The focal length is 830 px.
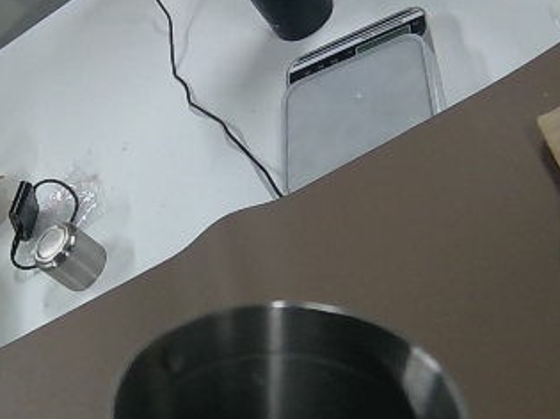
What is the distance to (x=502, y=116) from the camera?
0.546m

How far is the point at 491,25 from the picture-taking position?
74.7 centimetres

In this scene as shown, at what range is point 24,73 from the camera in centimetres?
117.5

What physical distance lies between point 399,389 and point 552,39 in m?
0.579

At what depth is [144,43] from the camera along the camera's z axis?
1.044 meters

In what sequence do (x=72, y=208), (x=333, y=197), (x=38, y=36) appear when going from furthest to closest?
1. (x=38, y=36)
2. (x=72, y=208)
3. (x=333, y=197)

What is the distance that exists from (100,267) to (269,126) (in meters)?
0.224

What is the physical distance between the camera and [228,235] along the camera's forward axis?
0.603 meters

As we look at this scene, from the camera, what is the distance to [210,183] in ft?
2.716

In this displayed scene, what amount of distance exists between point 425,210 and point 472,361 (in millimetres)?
110

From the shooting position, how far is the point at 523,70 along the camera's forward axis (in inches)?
21.85

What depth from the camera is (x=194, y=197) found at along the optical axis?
82.9 centimetres

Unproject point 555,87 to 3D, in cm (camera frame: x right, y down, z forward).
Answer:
(17.1, -7.6, 53.4)

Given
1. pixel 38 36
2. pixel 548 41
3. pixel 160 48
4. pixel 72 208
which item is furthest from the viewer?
pixel 38 36

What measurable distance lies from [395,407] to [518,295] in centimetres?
30.3

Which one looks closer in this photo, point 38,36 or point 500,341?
point 500,341

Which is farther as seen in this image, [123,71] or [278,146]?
[123,71]

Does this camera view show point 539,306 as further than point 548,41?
No

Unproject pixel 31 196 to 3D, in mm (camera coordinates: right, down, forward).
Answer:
(-277, -15, 901)

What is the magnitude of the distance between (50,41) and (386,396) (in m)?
1.097

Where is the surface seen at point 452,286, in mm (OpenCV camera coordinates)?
(101, 45, 498)

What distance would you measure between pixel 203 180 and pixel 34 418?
0.308 meters

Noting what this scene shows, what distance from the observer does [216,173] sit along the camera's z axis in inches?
32.74
